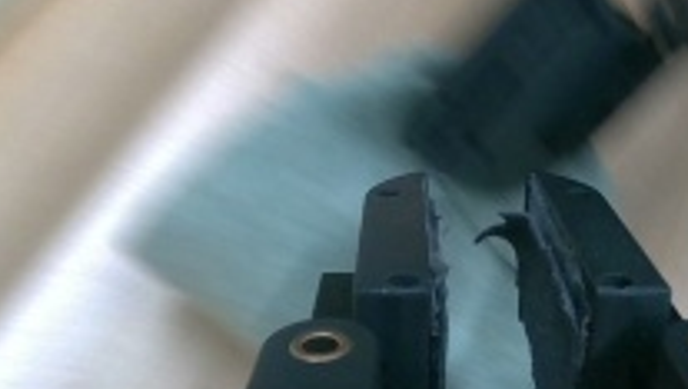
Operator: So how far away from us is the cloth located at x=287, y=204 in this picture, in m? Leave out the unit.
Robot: 0.144
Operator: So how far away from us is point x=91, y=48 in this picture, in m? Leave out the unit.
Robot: 0.189
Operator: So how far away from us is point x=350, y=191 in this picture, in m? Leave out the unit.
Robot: 0.147
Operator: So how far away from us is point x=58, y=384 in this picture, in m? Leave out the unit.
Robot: 0.147
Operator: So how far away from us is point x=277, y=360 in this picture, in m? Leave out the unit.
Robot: 0.074
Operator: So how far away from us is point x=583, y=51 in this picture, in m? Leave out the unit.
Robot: 0.137
